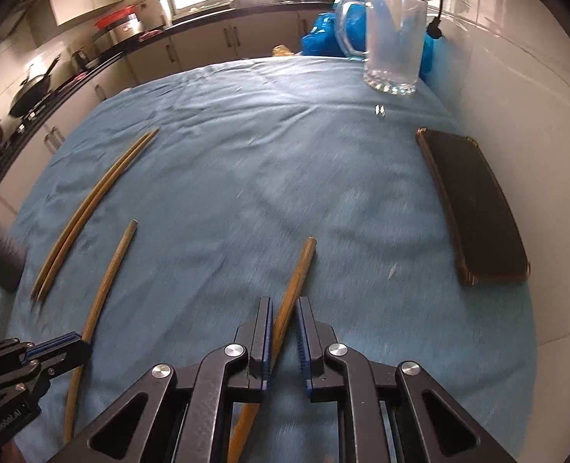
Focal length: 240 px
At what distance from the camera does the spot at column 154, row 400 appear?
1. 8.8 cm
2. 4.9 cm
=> 2.
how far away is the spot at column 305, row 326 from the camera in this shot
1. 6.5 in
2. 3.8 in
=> 2.
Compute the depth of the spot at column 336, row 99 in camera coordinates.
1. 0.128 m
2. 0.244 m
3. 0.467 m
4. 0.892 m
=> 2.
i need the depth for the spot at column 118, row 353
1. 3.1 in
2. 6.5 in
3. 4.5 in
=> 3.
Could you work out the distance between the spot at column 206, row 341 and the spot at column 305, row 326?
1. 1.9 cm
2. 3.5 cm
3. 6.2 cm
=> 3.
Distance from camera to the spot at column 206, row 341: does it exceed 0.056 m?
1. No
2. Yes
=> 2.
